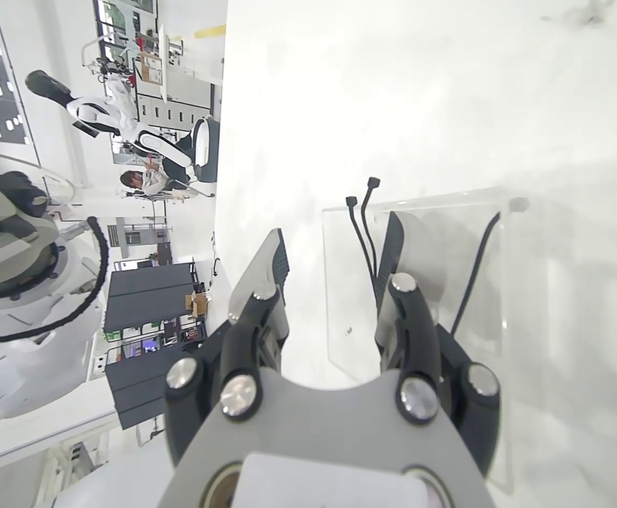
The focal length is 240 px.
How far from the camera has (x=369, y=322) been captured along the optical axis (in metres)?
0.172

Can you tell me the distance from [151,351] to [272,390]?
544.4cm

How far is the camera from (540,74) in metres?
0.076

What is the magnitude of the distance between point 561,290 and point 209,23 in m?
4.133

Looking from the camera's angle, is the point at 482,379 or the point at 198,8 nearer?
the point at 482,379

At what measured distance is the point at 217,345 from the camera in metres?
0.084

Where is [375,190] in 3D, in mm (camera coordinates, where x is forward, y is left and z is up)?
(152, -46, 43)

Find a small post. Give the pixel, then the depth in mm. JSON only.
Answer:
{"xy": [519, 204], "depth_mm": 88}

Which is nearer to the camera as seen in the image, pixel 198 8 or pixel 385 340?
pixel 385 340

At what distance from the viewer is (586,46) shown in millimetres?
65

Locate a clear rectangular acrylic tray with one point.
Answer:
(345,307)

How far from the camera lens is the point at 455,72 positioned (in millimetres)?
101

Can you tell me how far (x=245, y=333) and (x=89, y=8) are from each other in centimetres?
702.1

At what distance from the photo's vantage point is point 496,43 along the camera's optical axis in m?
0.086

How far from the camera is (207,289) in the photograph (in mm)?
4642

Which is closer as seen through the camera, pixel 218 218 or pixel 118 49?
pixel 218 218

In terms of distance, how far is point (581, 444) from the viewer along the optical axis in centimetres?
8.4

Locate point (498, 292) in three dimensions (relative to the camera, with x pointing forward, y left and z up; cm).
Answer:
(10.0, -8.5, -1.7)

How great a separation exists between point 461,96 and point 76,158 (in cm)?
694.5
